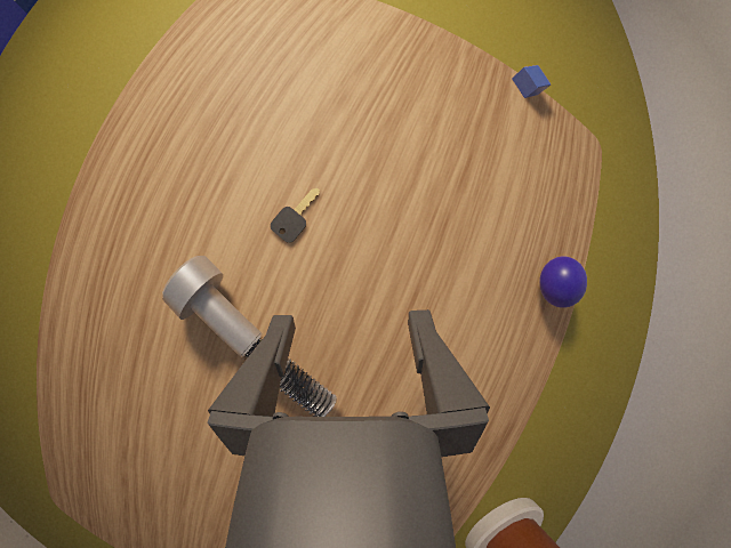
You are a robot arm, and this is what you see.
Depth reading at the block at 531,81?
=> 19.3 centimeters
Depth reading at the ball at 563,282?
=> 18.0 centimeters
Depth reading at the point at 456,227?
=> 20.2 centimeters
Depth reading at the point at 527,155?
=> 21.2 centimeters
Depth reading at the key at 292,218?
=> 18.1 centimeters
